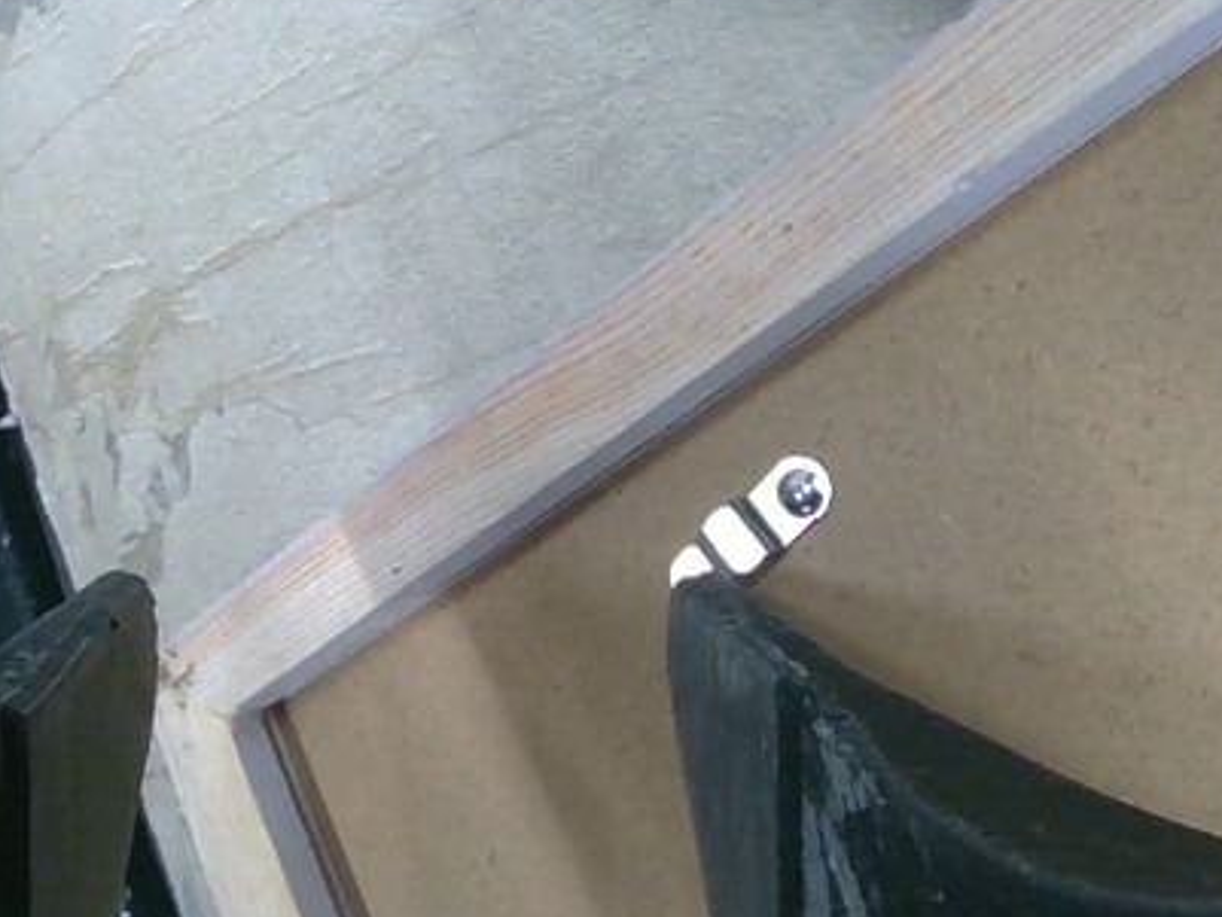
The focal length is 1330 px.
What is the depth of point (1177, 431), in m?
0.123
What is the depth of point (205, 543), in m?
0.222
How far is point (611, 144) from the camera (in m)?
0.175
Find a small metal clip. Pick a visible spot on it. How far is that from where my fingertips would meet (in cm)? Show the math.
Where the fingertips would meet: pixel (412, 599), depth ≈ 15.0 cm
Small metal clip: pixel (766, 519), depth ≈ 14.9 cm
Ahead = object depth - fingertip depth = 14.9 - 15.0 = -0.1 cm
Right of the fingertips ≈ 4.0 cm
Down from the fingertips ≈ -0.9 cm
Straight-line distance = sqrt(ahead^2 + right^2 + down^2) = sqrt((-0.1)^2 + 4.0^2 + (-0.9)^2) = 4.1 cm
